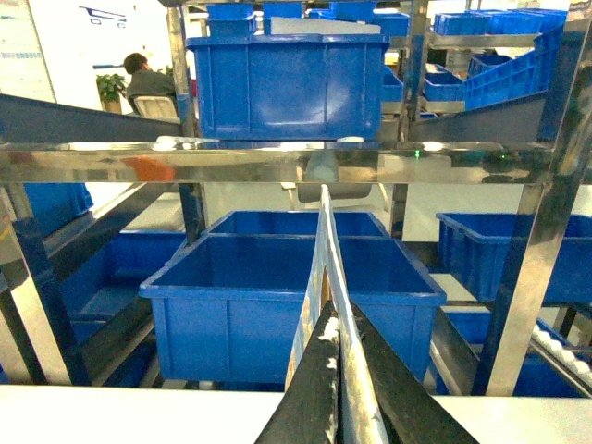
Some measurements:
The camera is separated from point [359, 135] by 67.7cm.
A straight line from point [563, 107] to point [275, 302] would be 43.2cm long.
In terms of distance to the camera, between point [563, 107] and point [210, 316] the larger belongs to point [210, 316].
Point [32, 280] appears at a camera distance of 47.8cm.
